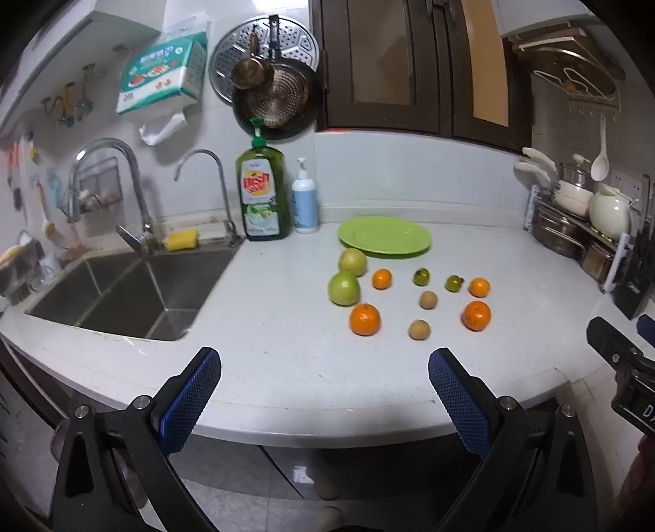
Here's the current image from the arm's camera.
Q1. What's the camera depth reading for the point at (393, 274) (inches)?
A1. 17.5 in

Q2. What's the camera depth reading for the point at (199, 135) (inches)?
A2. 21.7 in

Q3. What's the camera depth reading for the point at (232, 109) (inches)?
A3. 20.0 in

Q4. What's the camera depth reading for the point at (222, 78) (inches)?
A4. 18.3 in

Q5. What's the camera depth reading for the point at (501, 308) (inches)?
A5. 13.4 in

